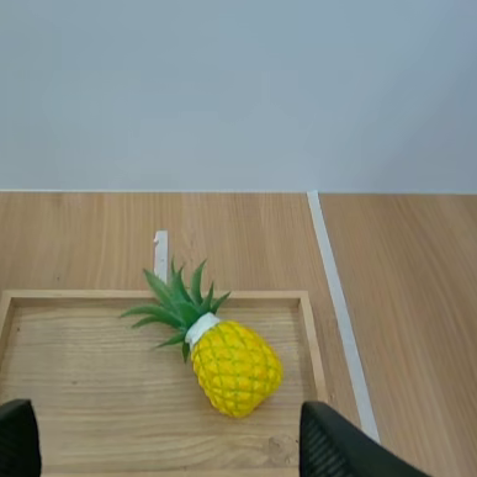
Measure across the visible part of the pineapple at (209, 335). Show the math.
Physical size ≈ 13.0 cm
Opposite edges: (145, 271), (269, 394)
Apparent size = √((269 - 145)² + (394 - 271)²) = 175 px
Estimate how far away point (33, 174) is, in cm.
48.8
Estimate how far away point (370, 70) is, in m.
0.42
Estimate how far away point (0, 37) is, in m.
0.38
